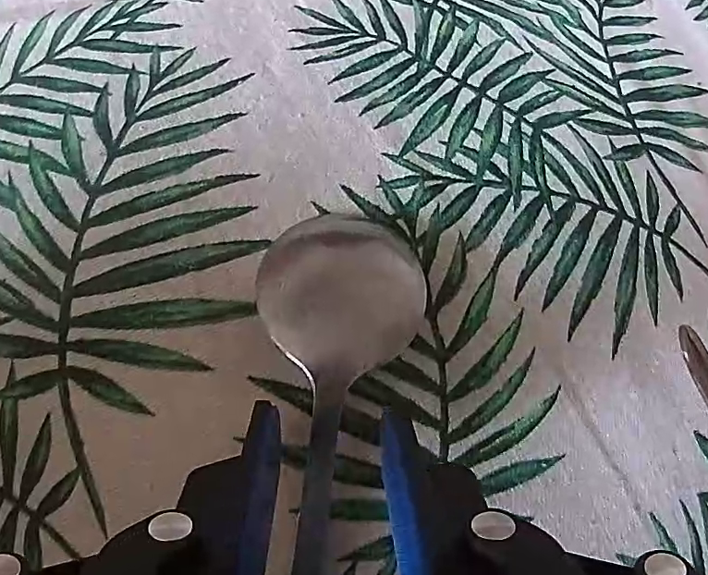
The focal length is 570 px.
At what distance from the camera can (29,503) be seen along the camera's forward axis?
11.8 centimetres

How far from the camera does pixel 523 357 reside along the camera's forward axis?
149 mm

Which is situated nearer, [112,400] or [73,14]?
[112,400]

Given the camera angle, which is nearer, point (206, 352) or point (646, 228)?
point (206, 352)

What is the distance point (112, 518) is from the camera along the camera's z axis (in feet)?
0.393

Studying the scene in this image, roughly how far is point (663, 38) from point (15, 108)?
273 millimetres

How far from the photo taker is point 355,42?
0.188 m

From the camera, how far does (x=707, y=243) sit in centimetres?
17.3

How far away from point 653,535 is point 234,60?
0.198m

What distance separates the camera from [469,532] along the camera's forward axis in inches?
3.14

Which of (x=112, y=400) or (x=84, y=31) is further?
(x=84, y=31)

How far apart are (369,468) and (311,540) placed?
0.074 ft

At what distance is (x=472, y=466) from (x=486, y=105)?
11.8 cm

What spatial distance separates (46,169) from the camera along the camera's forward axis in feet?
0.506

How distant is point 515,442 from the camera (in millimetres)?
139

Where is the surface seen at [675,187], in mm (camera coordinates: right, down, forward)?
(117, -36, 181)

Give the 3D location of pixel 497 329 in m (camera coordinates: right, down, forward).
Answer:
(0.039, 0.011, 0.151)

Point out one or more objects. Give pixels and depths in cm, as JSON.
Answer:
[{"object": "large steel spoon", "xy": [337, 285], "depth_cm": 14.5}, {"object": "tablecloth", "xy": [239, 37], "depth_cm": 18.5}]
